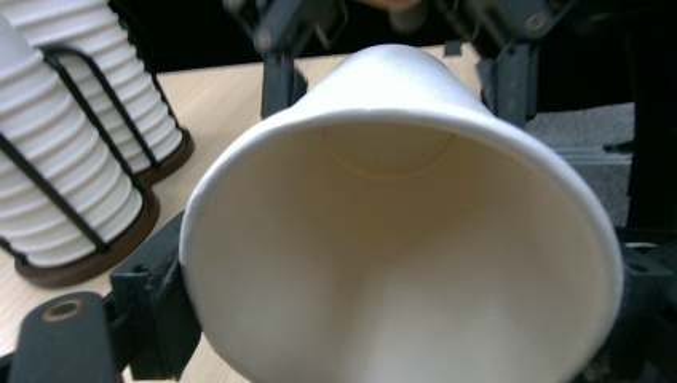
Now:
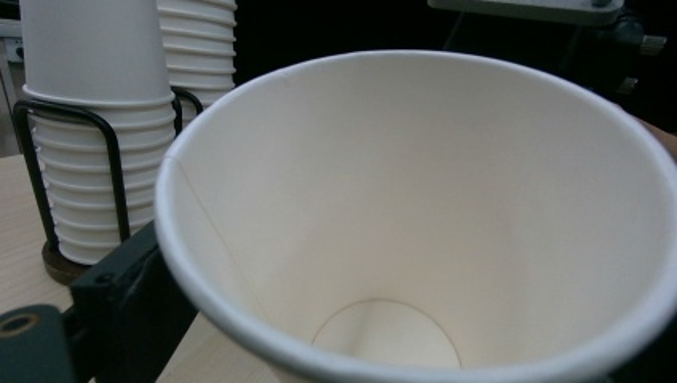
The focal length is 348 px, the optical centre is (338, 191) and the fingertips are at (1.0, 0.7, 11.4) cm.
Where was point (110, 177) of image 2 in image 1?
[21, 171]
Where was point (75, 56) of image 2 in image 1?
out of view
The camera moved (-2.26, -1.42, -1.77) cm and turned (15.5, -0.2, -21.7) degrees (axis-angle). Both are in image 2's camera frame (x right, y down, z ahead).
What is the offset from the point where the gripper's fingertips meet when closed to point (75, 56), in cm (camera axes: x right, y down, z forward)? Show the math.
Same point in image 1: out of view, so can't triangulate
Estimated depth ≈ 20.3 cm
Right of the camera ≈ -15.5 cm
Down from the camera ≈ -8.0 cm
Offset = (right, down, depth) − fingertips = (-15.5, -8.0, 20.3) − (1.0, 0.7, 11.4) = (-16.5, -8.7, 8.9) cm
If I closed now, would that point be between the fingertips? no
